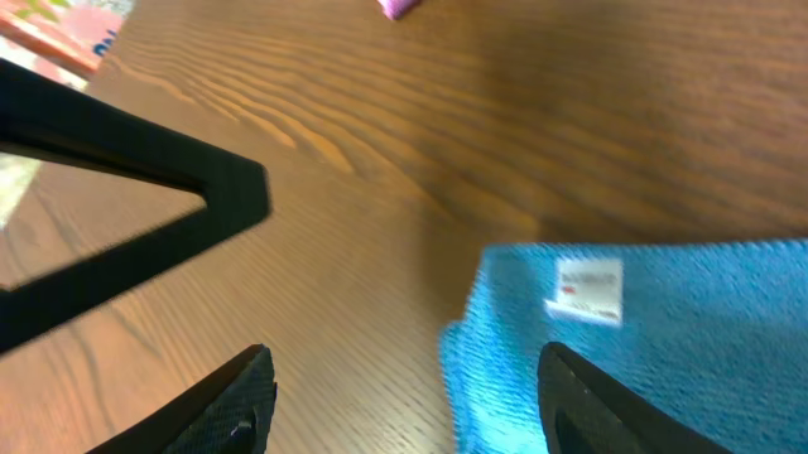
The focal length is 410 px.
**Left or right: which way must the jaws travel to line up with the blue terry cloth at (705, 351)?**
right

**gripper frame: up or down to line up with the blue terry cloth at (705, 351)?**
down

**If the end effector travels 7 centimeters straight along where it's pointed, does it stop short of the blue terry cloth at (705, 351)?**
no

